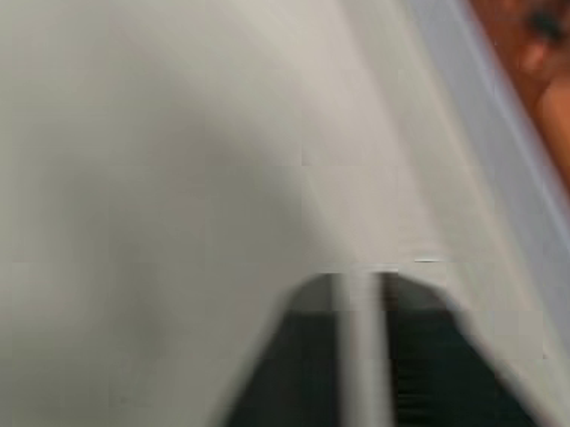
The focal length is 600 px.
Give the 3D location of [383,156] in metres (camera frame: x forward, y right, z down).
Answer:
(0.149, 0.025, -0.014)

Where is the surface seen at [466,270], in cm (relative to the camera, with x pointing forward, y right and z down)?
(14.1, 4.4, 1.4)

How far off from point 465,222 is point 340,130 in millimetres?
39

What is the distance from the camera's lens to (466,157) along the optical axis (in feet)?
0.51

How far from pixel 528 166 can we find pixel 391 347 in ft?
0.27

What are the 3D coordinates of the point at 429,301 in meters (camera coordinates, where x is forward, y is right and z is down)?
(0.085, 0.021, 0.013)

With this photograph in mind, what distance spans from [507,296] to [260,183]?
65mm

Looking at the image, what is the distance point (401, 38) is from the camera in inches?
6.64

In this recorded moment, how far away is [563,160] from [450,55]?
0.139 ft

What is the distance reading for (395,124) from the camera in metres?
0.15

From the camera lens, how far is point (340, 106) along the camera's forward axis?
0.15 meters

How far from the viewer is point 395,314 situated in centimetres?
8.1

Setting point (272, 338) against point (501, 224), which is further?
point (501, 224)

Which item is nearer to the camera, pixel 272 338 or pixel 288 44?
pixel 272 338

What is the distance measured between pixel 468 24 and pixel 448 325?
10.1cm

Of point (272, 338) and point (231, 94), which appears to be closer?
point (272, 338)

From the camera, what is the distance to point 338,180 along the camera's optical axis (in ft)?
0.47

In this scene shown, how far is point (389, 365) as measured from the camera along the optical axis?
0.08 metres

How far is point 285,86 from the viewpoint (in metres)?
0.15

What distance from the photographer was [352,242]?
13.5 centimetres

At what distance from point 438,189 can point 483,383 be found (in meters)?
0.09
